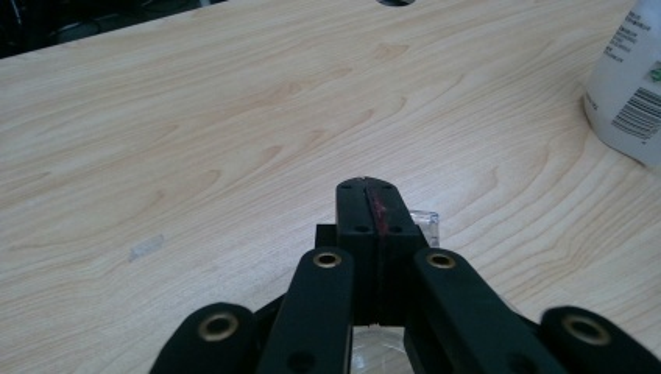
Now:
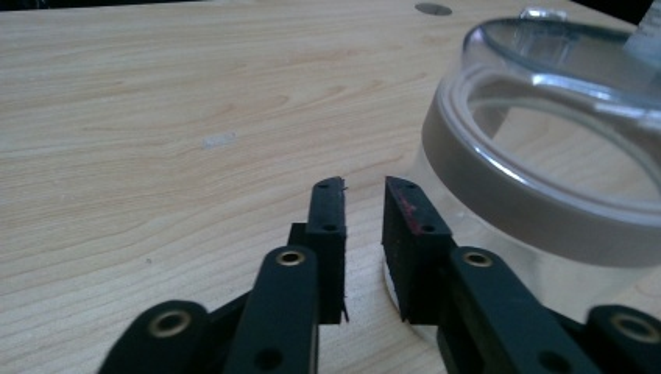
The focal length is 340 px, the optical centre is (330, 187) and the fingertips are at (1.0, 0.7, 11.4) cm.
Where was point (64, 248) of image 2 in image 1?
out of view
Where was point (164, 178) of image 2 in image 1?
[92, 308]
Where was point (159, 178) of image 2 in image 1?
[87, 309]
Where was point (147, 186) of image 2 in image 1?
[75, 321]
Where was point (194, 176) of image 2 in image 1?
[122, 302]
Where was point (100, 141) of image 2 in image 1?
[28, 263]
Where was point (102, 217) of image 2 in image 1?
[32, 368]
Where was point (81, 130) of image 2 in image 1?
[9, 250]
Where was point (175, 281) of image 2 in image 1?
out of view
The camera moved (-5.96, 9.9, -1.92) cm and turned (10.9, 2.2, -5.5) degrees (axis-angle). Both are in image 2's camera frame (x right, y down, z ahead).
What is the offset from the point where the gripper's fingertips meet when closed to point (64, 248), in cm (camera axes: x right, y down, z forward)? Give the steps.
Match in image 1: out of view, so can't triangulate
Estimated depth: about 16.0 cm
Right of the camera: about -12.7 cm
Down from the camera: about 2.9 cm
Offset = (right, down, depth) - fingertips = (-12.7, 2.9, 16.0) - (1.0, 0.7, 11.4) = (-13.7, 2.2, 4.6) cm
Would closing now pinch that exact spot? no
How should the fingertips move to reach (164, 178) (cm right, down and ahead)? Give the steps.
Match in image 1: (92, 308)
Lens distortion: small
Without the rotation = (92, 308) rotated by (-10.9, -2.2, 5.5) degrees = (35, 364)
Shift in y = 364 - 178 = 186 px
Pixels from centre = 364 - 187 = 177 px
Depth = (focal length * move down - pixels from centre * move ahead) / shift = (340 * 9.9 - 177 * (-1.92)) / 186 = (3366 - (-339.84)) / 186 = 3705.84 / 186 = 19.9 cm
Right of the camera = (x - centre x) * depth / focal length = (164 - 330) * 19.9 / 340 = -9.7 cm
Down from the camera = (y - centre y) * depth / focal length = (178 - 187) * 19.9 / 340 = -0.5 cm
Offset = (right, down, depth) - fingertips = (-9.7, -0.5, 19.9) - (1.0, 0.7, 11.4) = (-10.7, -1.2, 8.5) cm
Would closing now pinch that exact spot? no
